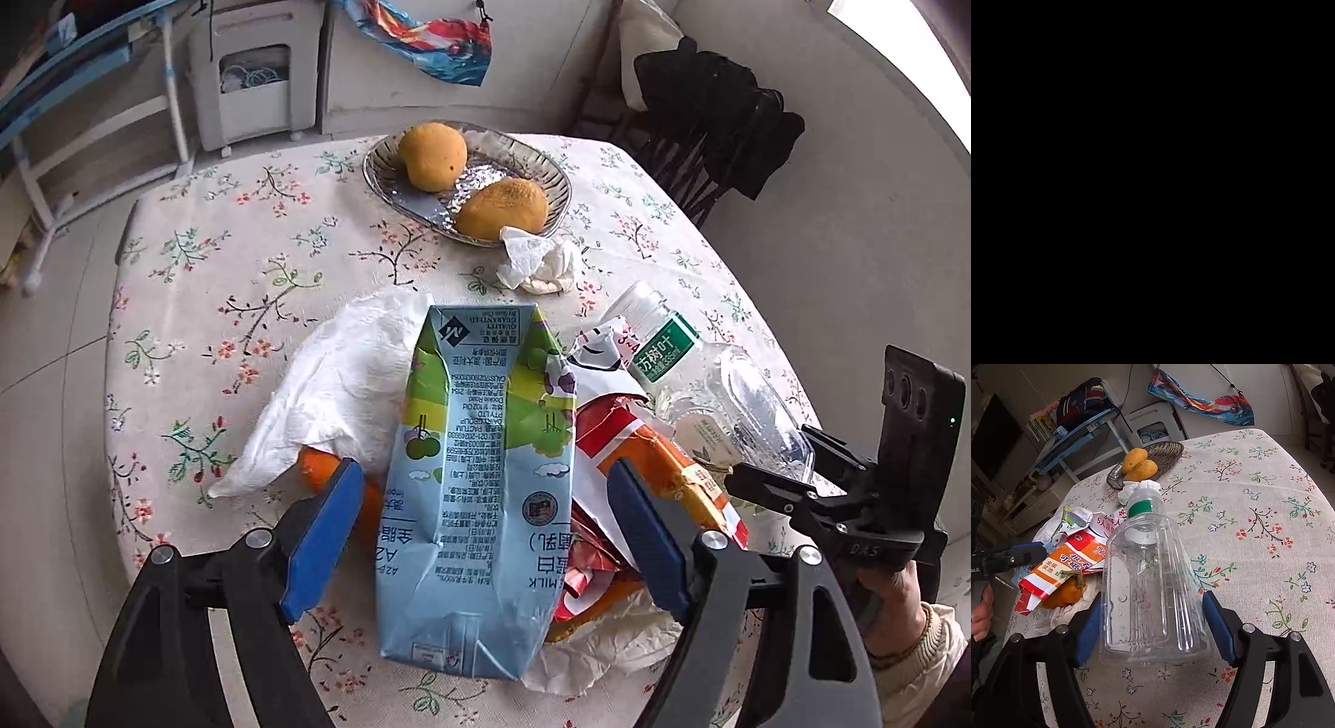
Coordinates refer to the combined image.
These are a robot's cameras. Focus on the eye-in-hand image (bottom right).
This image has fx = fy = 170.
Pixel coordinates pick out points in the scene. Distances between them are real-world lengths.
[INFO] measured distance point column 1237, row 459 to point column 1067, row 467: 1.514 m
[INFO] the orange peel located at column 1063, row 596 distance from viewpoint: 0.128 m
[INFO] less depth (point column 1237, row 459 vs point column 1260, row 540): point column 1260, row 540
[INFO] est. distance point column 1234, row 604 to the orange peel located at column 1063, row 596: 0.137 m
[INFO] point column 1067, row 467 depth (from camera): 1.286 m
